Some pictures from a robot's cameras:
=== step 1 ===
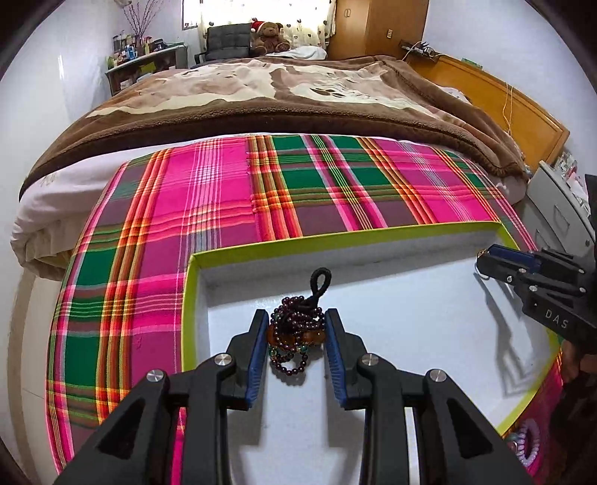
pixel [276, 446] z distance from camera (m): 0.088
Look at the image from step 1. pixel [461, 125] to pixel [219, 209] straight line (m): 0.941
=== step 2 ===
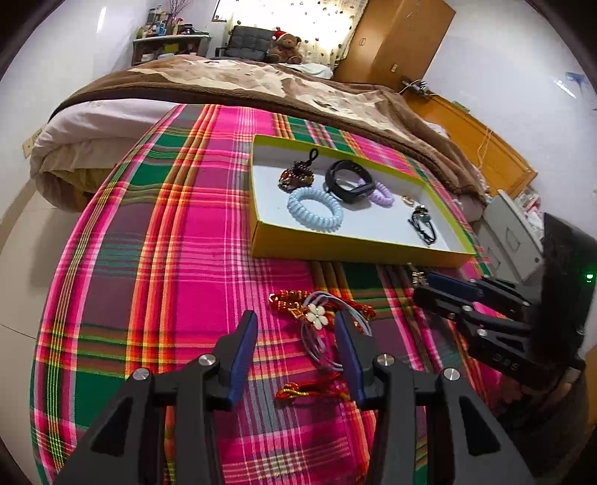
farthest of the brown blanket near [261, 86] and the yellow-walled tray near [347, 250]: brown blanket
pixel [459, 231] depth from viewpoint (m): 0.259
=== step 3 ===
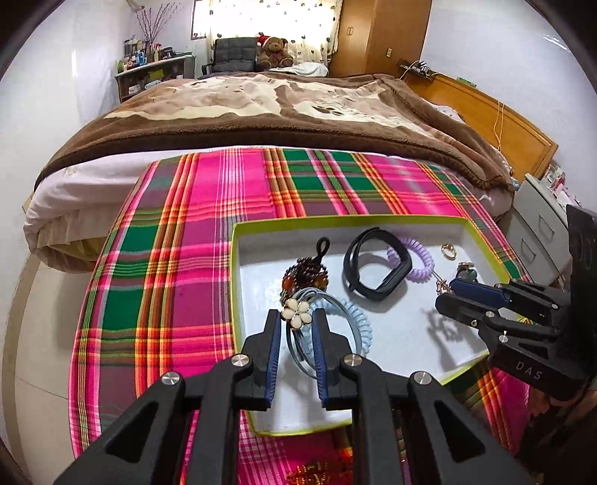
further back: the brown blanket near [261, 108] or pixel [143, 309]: brown blanket near [261, 108]
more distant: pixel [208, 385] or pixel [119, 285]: pixel [119, 285]
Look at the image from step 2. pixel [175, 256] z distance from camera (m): 0.146
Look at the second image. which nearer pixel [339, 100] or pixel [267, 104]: pixel [267, 104]
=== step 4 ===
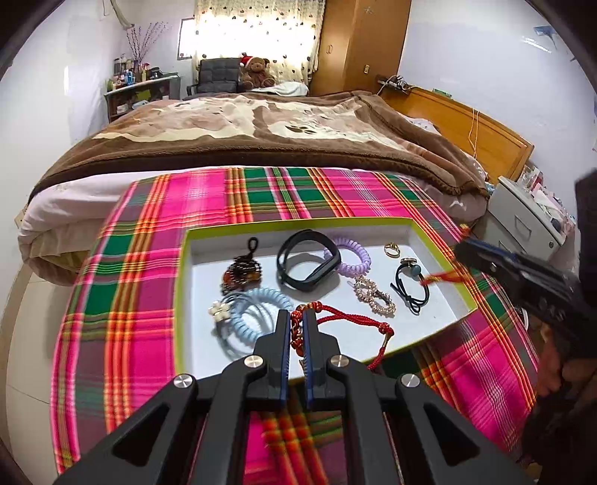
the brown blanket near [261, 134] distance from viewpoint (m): 0.670
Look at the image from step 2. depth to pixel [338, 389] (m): 0.124
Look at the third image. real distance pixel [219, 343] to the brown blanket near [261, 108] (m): 0.727
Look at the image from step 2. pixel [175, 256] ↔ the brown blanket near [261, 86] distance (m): 0.898
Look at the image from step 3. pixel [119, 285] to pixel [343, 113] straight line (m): 0.925
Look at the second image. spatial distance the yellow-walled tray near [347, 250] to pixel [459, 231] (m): 0.210
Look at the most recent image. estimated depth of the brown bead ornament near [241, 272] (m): 0.199
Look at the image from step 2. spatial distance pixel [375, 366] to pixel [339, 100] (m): 1.329
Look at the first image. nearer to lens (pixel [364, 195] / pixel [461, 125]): pixel [364, 195]
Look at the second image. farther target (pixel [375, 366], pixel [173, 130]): pixel [173, 130]
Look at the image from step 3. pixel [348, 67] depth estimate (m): 1.540
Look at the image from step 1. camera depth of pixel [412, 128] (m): 0.393
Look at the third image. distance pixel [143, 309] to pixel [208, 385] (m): 0.128
